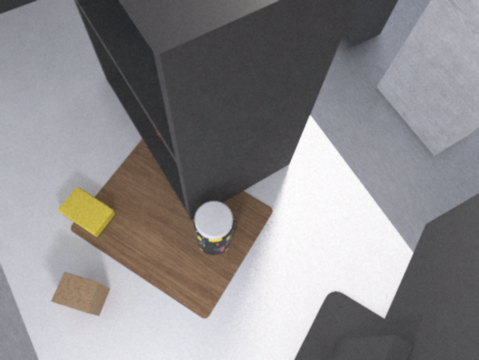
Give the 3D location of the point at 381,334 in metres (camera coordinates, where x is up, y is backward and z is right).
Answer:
(-0.251, -0.663, 0.232)

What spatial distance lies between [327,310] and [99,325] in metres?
0.444

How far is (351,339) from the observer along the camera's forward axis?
27.65 inches

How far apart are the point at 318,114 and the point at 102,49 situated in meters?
1.367

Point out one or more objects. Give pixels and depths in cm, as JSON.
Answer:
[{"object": "box", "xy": [81, 294], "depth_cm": 71.6}]

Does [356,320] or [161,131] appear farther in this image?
[356,320]

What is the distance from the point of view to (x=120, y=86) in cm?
96.0

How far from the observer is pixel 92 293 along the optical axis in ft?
2.354

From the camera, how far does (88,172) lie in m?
0.895

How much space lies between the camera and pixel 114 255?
82.8cm

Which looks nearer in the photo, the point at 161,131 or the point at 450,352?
the point at 450,352

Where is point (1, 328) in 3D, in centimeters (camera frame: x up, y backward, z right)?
(-58.4, -159.6, -93.5)

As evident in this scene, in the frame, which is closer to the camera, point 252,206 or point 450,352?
point 450,352

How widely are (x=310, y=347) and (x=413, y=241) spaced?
1.234 metres

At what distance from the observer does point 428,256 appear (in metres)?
0.656

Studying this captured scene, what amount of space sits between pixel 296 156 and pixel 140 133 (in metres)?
0.360

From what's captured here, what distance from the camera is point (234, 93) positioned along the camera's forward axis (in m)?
0.510

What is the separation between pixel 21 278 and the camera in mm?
803
